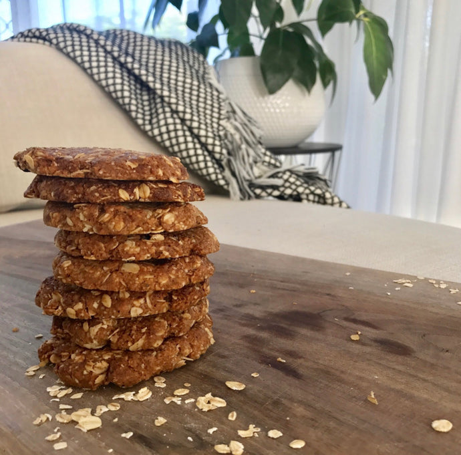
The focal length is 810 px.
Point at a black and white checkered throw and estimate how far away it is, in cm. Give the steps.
Pixel: (184, 109)
Edge pixels: (32, 29), (345, 205)
Size in the image = sqrt((345 - 32)^2 + (205 - 29)^2) = 359 px
Real size: about 92.0 cm
Distance = focal length * real size / size in the image = 810 * 92.0 / 359 = 207.6 cm
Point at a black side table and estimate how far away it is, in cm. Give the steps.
Pixel: (314, 151)
Edge pixels: (268, 147), (339, 162)
Size in the image = sqrt((339 - 268)^2 + (162 - 147)^2) = 73 px
Real size: about 22.1 cm
Distance = focal length * real size / size in the image = 810 * 22.1 / 73 = 245.2 cm
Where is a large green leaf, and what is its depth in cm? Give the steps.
Pixel: (377, 54)
Edge pixels: (375, 19), (377, 98)
Size in the image = sqrt((377 - 375)^2 + (98 - 19)^2) = 79 px
Real size: about 22.7 cm
Distance = focal length * real size / size in the image = 810 * 22.7 / 79 = 232.7 cm
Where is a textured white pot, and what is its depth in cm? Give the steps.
Pixel: (276, 107)
Edge pixels: (216, 63), (315, 129)
Size in the image = sqrt((315 - 216)^2 + (129 - 63)^2) = 119 px
Real size: about 34.4 cm
Distance = focal length * real size / size in the image = 810 * 34.4 / 119 = 234.2 cm
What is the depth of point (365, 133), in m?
2.76
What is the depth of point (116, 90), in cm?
203.0
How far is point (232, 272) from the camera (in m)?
1.45
